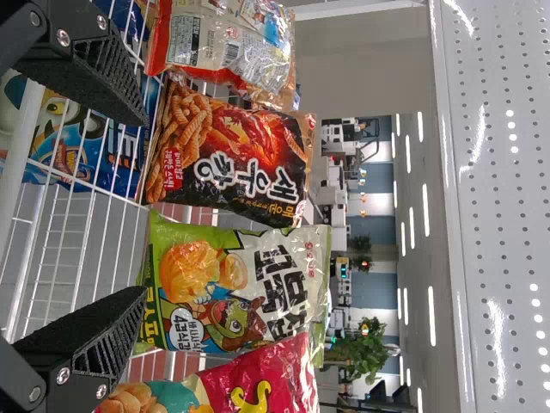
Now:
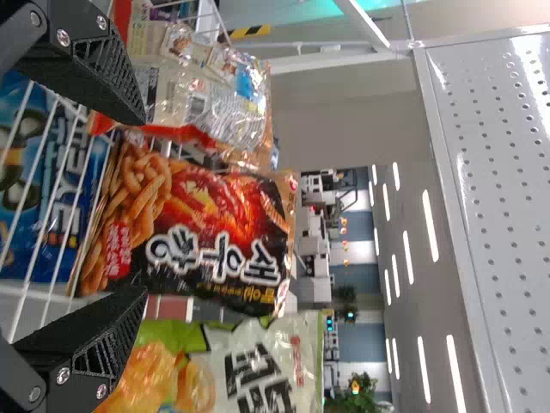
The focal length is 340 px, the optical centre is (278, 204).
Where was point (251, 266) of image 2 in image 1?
[275, 187]
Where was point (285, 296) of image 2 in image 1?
[302, 214]
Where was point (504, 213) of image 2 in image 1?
[490, 150]
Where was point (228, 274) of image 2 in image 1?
[257, 192]
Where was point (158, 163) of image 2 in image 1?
[201, 101]
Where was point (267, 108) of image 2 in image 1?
[291, 54]
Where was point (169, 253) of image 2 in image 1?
[212, 173]
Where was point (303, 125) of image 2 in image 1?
[326, 71]
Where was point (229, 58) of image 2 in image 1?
[259, 7]
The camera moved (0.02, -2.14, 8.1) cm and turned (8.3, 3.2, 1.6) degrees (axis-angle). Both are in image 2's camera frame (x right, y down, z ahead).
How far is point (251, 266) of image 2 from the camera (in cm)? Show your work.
Same point in image 1: (275, 187)
Lens distortion: small
Corrected for the turn = (275, 187) rotated by (-8.3, -3.2, -1.6) degrees = (256, 237)
Shift in y = 237 − 266 = -29 px
Pixels from centre = 237 − 204 = 33 px
Depth = (focal length × move down − pixels from centre × move ahead) ÷ shift = (340 × (-2.14) − 33 × 8.1) ÷ (-29) = (-727.6 − 267.3) ÷ (-29) = -994.9 ÷ (-29) = 34.3 cm
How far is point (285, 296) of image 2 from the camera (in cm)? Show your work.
Same point in image 1: (302, 214)
Lens distortion: small
Corrected for the turn = (302, 214) rotated by (-8.3, -3.2, -1.6) degrees = (284, 263)
Shift in y = 263 − 296 = -33 px
Pixels from centre = 263 − 204 = 59 px
Depth = (focal length × move down − pixels from centre × move ahead) ÷ shift = (340 × (-2.14) − 59 × 8.1) ÷ (-33) = (-727.6 − 477.9) ÷ (-33) = -1205.5 ÷ (-33) = 36.5 cm
